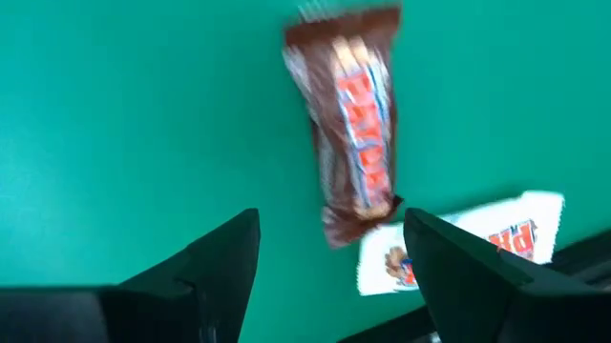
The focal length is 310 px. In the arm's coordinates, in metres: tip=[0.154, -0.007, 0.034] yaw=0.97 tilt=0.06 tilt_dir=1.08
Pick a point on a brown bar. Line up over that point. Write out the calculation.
Brown bar: at (352, 120)
Where the gripper would land: (324, 187)
Offset right in the picture ≈ 0.010 m
Offset up in the picture ≈ 0.031 m
Picture right, in the arm's axes = (cos(yaw), sin(yaw)) = (cos(0.97), sin(0.97)) = (0.565, 0.825)
Picture up, in the arm's axes = (-sin(yaw), cos(yaw)) = (-0.825, 0.565)
Move = offset right × picture right + offset up × picture up = 0.010 × (0.565, 0.825) + 0.031 × (-0.825, 0.565) = (-0.020, 0.026) m
Goal = tip + move = (0.154, -0.007) + (-0.020, 0.026) = (0.134, 0.019) m
Distance to move = √((-0.020)² + 0.026²) = 0.033 m
Lined up to begin with (within 0.02 m)? 0.033 ≥ 0.02, so no
